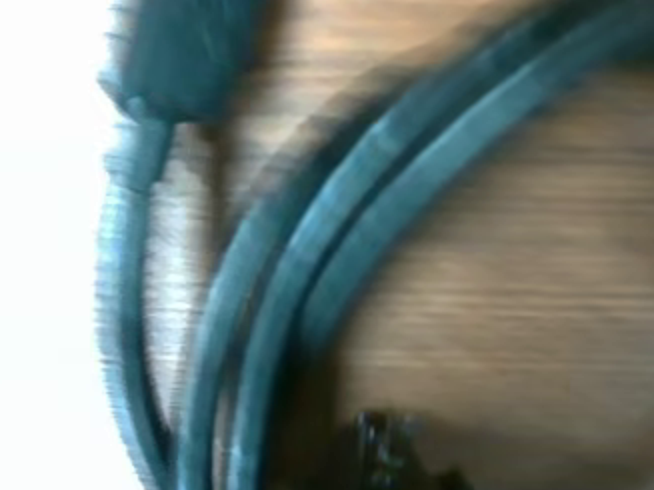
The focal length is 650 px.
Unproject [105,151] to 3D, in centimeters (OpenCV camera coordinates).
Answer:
(-3.0, -1.3, 9.2)

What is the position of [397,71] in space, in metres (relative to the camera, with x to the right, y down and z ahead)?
(0.009, -0.023, 0.085)

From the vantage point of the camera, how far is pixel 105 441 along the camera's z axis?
0.339 ft

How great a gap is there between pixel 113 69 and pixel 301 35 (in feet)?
0.082

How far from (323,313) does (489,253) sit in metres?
0.025

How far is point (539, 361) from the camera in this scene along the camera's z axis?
93 millimetres

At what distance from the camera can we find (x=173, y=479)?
0.099 metres

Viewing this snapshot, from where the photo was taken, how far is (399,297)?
93 millimetres

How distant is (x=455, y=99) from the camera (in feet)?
0.260

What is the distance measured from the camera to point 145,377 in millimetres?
97

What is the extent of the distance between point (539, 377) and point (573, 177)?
0.030 meters

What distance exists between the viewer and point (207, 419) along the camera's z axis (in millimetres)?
94

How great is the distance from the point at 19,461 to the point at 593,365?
0.293ft

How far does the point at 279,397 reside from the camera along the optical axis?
94 millimetres

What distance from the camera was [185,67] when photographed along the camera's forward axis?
0.272 feet

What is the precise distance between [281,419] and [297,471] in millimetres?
10

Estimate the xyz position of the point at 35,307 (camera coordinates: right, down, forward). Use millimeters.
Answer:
(-43, 9, 99)

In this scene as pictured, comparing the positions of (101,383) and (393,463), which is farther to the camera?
(101,383)
